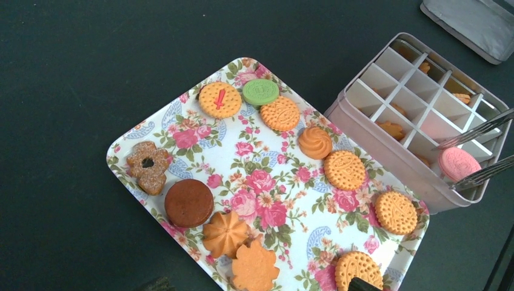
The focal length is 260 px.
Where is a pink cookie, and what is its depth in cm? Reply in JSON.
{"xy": [459, 165], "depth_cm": 28.0}
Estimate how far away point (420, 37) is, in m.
0.468
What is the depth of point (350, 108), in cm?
29.0
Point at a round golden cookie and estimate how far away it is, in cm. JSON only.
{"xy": [395, 209], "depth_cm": 29.0}
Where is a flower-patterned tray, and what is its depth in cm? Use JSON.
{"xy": [314, 219], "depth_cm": 27.6}
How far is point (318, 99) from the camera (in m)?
0.352
